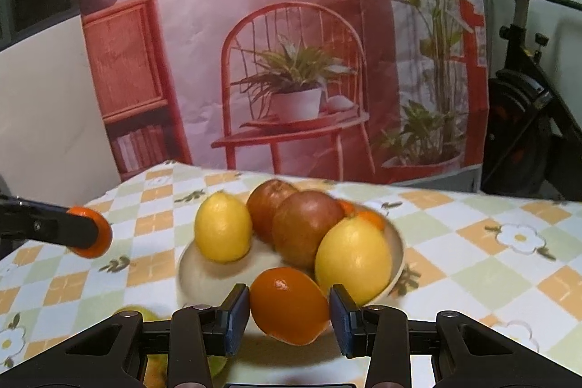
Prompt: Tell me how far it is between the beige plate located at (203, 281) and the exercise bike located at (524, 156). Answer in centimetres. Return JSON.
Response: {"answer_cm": 123.0}

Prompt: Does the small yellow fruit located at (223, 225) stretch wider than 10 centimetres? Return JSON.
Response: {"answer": false}

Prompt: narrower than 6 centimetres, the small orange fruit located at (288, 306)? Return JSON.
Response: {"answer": true}

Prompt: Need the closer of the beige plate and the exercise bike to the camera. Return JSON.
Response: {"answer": "beige plate"}

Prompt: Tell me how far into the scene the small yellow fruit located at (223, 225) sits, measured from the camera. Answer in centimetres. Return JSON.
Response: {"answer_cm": 29.6}

